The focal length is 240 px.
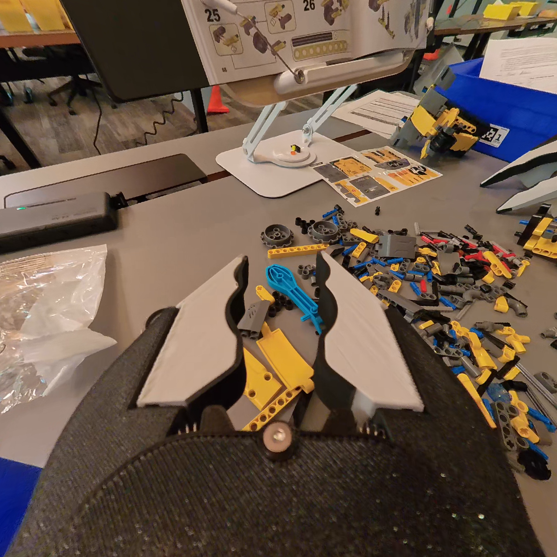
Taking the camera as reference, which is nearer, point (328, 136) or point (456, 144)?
point (456, 144)

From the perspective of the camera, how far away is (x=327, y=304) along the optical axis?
0.330 feet

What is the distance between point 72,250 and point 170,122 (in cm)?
275.6

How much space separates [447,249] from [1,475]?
1.243ft

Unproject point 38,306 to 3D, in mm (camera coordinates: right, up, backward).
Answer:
(-193, -23, -199)

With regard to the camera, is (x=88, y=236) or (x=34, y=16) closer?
(x=88, y=236)

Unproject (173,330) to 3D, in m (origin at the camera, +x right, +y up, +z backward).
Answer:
(-0.036, -0.018, -0.084)

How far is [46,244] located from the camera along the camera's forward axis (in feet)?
0.927

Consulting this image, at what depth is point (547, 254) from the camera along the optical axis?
10.83 inches

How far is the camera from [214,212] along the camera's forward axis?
0.329 m

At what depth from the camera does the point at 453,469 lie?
0.163ft

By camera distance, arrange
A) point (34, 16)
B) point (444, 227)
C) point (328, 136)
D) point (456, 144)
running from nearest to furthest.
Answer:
1. point (444, 227)
2. point (456, 144)
3. point (328, 136)
4. point (34, 16)

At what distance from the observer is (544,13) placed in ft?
9.928

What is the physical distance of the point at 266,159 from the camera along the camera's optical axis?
409mm

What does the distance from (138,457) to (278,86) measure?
0.298m

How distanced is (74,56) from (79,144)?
3.950 ft

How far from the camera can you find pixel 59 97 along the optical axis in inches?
109.13

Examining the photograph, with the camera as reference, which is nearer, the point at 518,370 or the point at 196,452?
the point at 196,452

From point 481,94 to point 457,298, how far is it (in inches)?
16.66

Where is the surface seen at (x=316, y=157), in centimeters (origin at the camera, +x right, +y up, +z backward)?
(6.7, 21.2, -43.1)

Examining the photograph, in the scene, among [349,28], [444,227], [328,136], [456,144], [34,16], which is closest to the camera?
[349,28]

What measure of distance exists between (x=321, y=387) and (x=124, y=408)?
5.3 cm

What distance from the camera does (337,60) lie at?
0.861ft
